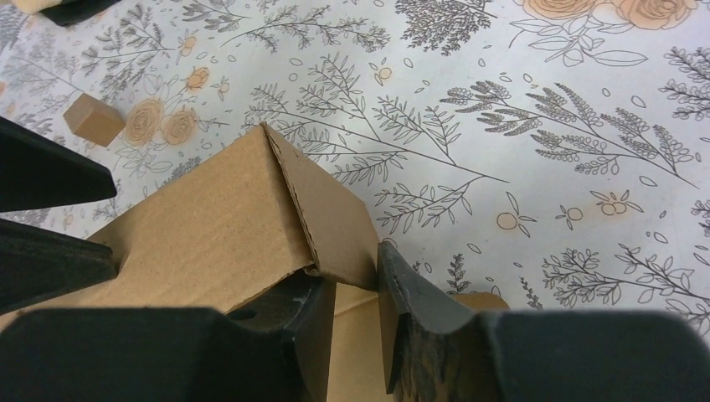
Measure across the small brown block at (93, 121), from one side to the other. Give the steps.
Physical size ~ 3.0 cm
Edge pixels: (84, 138), (103, 103)
Size in the image = sqrt((103 - 84)**2 + (138 - 103)**2) = 40 px
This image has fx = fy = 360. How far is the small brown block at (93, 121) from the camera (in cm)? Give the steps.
Distance = focal length * physical size / size in the image = 360 * 3.0 / 40 = 27.0 cm
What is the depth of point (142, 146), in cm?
26.6
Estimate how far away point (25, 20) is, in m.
0.389
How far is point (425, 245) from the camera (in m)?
0.174
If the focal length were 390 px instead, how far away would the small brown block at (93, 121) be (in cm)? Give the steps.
Distance = focal length * physical size / size in the image = 390 * 3.0 / 40 = 29.2 cm
